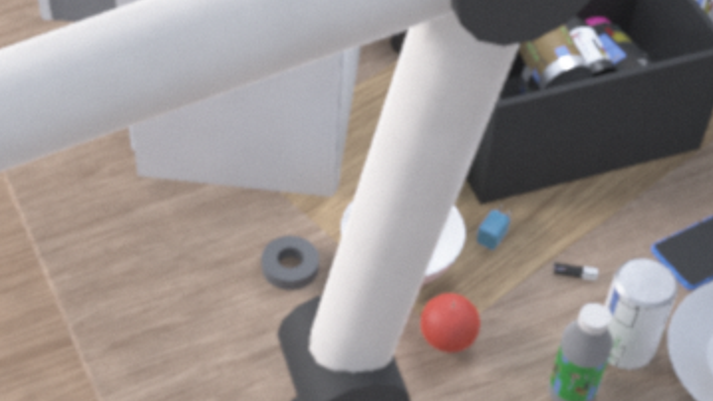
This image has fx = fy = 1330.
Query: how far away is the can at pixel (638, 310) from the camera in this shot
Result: ~1.43m.
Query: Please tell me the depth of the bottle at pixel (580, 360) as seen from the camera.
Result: ~1.40m.
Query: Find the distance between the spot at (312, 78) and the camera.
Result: ~1.51m.
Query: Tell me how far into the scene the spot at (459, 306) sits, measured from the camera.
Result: ~1.48m.
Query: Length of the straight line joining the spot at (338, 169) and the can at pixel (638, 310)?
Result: ~0.41m.
